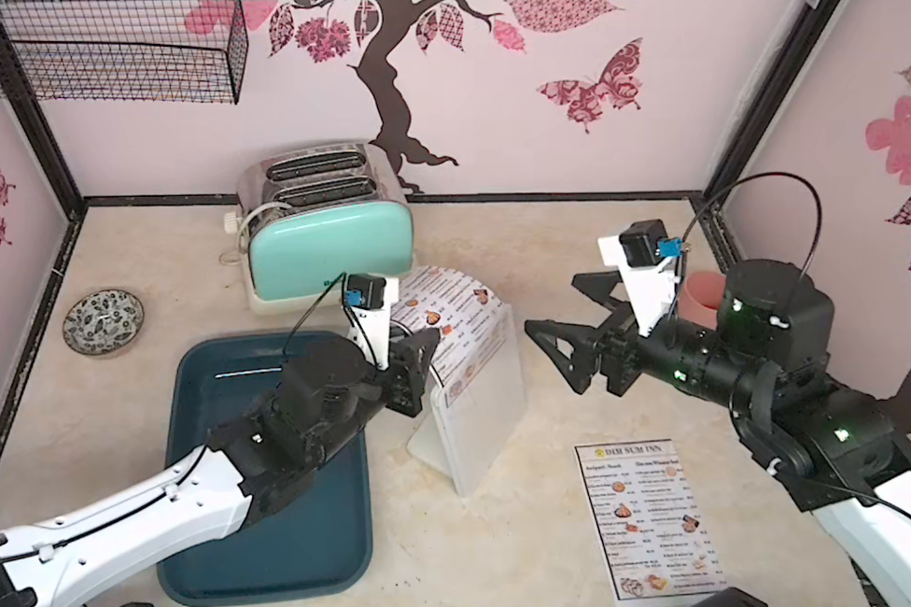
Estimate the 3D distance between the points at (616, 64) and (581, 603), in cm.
79.8
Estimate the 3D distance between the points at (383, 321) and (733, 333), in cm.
30.4
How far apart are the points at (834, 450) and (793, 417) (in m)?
0.03
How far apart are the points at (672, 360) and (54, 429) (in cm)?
81.1
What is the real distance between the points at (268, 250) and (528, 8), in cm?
53.1
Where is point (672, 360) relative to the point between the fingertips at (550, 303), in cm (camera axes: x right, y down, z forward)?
7.5, 4.2, -10.1
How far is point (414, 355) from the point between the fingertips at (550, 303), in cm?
14.4
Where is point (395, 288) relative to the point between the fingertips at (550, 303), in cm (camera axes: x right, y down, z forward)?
-15.1, -1.4, 1.0
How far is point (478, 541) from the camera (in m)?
0.86
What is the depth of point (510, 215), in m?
1.23
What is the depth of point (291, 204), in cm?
99.1
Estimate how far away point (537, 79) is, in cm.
111.4
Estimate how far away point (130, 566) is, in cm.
48.7
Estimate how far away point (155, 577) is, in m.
0.76
